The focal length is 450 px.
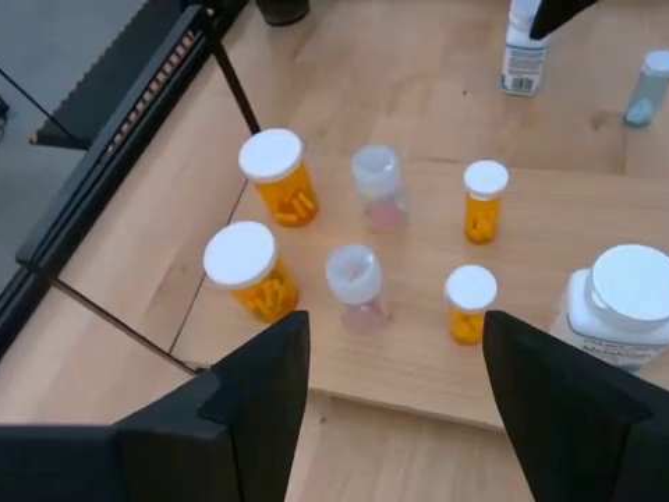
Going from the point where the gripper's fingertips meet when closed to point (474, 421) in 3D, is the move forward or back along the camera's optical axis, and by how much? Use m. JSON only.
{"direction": "forward", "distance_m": 0.150}

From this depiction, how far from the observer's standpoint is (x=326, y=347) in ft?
0.988

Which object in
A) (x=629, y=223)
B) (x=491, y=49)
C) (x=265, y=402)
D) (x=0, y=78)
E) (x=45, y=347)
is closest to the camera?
(x=265, y=402)

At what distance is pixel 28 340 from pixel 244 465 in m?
0.442

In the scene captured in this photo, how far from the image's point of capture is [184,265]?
0.423 meters

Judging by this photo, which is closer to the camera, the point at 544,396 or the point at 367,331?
the point at 544,396

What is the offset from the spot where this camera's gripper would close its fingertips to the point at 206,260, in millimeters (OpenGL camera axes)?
(-92, 14, -168)

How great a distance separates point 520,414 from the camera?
0.278 ft

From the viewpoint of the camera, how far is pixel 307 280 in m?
0.333

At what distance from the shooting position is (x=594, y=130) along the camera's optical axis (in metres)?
0.405

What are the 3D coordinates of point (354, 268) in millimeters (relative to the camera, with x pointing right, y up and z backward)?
(12, -10, -259)

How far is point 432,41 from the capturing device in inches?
20.52

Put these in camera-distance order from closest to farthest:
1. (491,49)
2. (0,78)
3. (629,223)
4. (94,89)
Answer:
(629,223)
(491,49)
(94,89)
(0,78)

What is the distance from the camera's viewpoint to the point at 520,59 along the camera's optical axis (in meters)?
0.412

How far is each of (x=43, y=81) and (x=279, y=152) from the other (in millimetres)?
2604

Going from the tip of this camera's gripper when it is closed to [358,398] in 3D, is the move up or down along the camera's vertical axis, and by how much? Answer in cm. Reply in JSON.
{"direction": "down", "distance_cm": 7.2}

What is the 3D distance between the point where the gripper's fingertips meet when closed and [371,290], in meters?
0.153

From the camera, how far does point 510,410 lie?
89 mm

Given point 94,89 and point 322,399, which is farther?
point 94,89

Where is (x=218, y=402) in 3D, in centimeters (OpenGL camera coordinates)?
(-1.6, -2.1, -6.3)

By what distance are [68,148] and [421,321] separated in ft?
6.881

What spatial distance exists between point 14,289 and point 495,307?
421 mm

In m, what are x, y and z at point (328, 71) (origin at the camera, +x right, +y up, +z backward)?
(-0.007, 0.210, -0.531)

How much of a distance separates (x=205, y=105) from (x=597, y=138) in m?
0.425

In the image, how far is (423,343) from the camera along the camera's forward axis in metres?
0.289

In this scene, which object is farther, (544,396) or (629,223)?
(629,223)

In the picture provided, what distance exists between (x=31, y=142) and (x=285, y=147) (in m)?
2.189
